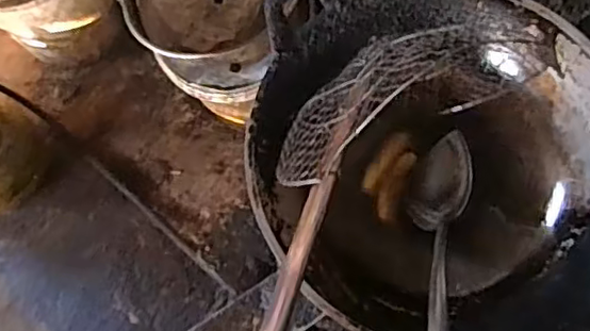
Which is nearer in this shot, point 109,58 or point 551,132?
point 551,132

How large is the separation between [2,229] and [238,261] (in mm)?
946

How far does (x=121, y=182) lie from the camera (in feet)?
5.481

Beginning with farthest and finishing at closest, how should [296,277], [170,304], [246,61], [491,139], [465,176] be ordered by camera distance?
[170,304] → [246,61] → [491,139] → [465,176] → [296,277]

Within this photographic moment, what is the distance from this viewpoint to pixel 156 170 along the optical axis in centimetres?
167.7

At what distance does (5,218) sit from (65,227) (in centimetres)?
14.8

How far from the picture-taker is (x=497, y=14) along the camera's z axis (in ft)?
2.664

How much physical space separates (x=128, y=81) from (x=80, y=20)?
0.837 feet

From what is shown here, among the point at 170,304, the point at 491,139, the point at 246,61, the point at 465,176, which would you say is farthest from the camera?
the point at 170,304

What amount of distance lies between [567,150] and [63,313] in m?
1.276

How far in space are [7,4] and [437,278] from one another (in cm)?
119.1

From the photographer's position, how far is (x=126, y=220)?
166.2 centimetres

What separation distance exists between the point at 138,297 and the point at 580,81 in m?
1.164

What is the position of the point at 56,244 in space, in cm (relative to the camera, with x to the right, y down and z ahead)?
(-59.2, 19.5, 167.6)

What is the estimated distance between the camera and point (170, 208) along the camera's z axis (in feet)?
5.430

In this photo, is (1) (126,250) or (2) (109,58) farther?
(2) (109,58)

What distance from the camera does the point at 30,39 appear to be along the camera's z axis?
1.640 meters

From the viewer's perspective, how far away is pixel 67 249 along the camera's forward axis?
5.488 feet

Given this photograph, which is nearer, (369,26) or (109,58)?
(369,26)

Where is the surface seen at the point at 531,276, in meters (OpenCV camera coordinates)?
(0.279, 0.130, 0.773)

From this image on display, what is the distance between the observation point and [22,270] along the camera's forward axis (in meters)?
1.670

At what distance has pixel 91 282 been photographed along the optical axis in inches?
64.80

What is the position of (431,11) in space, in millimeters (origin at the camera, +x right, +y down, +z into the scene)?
(177, -199, 837)
